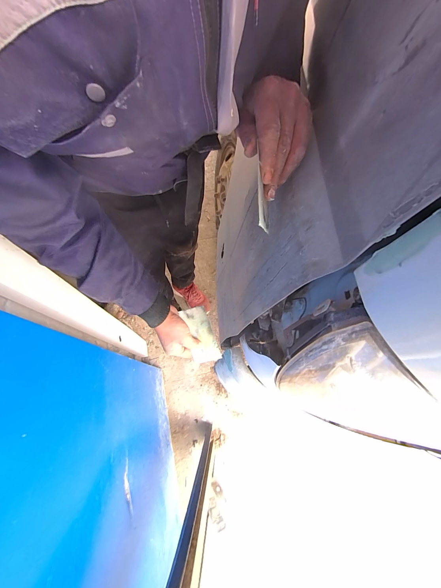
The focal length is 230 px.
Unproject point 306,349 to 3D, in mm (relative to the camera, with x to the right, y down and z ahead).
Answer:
(108, 69, 284)

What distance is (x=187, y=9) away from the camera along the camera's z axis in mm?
155

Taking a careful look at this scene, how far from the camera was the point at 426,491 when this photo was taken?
1.344 meters

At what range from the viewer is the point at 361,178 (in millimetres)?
205

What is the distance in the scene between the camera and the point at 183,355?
20.30 inches

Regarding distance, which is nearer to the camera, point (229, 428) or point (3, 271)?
point (3, 271)

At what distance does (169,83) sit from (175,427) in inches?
46.95

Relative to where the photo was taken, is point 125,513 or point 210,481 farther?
point 210,481

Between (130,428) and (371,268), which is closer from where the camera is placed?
(371,268)

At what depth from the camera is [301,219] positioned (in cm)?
28.3

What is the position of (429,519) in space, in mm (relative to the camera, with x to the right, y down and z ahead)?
(1280, 1380, 1391)

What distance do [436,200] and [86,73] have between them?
26.4 cm

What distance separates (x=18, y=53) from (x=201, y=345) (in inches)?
19.58

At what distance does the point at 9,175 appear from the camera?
0.200 metres

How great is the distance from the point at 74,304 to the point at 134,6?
0.556 meters

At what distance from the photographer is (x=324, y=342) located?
0.830ft

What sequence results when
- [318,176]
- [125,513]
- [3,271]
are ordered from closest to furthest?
[318,176], [3,271], [125,513]

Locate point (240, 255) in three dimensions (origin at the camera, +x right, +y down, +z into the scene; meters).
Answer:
(0.046, -0.087, 0.514)

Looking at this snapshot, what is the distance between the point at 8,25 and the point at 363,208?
0.902ft

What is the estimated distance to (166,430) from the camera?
100.1cm

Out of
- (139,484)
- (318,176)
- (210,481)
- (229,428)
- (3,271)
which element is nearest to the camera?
(318,176)

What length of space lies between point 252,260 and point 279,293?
0.421 ft

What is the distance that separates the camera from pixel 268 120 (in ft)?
0.805
